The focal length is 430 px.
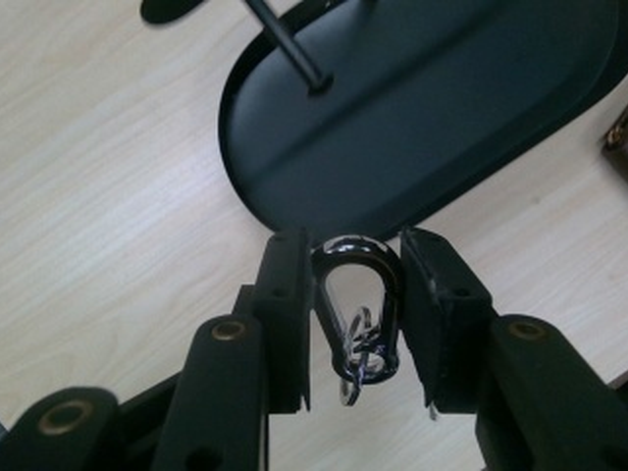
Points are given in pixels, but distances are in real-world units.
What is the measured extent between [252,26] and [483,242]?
218 millimetres

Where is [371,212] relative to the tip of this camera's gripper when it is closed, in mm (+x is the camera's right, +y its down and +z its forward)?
(31, -23, 185)

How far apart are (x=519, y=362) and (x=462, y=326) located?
14 mm

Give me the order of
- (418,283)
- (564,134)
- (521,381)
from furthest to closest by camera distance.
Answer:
(564,134)
(418,283)
(521,381)

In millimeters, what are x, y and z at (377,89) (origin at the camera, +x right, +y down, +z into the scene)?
(43, -99, 289)

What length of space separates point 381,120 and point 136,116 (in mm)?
165

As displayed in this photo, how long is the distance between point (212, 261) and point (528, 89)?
0.249 m

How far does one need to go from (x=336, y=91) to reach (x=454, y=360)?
0.242 meters

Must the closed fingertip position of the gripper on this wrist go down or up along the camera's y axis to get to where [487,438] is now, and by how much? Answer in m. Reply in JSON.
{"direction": "down", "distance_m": 0.027}

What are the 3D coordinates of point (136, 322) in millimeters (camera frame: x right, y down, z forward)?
(-125, 61, 298)

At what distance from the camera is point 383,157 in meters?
0.295

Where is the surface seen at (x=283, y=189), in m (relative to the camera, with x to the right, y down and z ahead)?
(-0.021, -0.032, 0.294)

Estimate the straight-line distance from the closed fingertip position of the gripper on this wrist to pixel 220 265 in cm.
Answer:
19.8

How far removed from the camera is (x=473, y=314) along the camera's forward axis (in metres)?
0.076

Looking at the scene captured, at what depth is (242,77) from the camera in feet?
0.932

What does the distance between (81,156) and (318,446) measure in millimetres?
266

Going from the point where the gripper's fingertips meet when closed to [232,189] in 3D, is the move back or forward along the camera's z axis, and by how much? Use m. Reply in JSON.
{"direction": "forward", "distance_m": 0.177}

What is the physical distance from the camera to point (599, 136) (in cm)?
30.0

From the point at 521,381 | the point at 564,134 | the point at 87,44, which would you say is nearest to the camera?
the point at 521,381

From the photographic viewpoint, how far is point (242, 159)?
291mm

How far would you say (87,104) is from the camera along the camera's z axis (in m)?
0.281

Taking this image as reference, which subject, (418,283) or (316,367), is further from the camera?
(316,367)

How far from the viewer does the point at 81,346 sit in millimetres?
298

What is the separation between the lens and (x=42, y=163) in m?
0.283

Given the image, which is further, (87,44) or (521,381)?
(87,44)

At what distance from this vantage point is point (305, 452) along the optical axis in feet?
1.035
